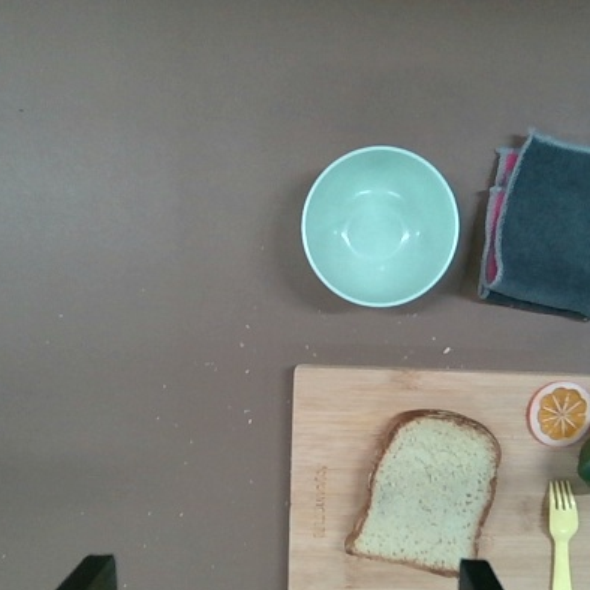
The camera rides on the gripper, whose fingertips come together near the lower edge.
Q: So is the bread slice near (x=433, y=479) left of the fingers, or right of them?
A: right
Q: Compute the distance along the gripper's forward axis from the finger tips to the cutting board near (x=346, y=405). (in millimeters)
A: 338 millimeters
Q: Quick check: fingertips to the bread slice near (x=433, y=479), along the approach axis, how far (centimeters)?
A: 33.0 centimeters
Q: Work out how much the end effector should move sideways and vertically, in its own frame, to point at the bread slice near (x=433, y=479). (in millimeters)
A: right 102 millimeters / down 81 millimeters
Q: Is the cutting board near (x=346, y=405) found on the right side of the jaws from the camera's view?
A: yes
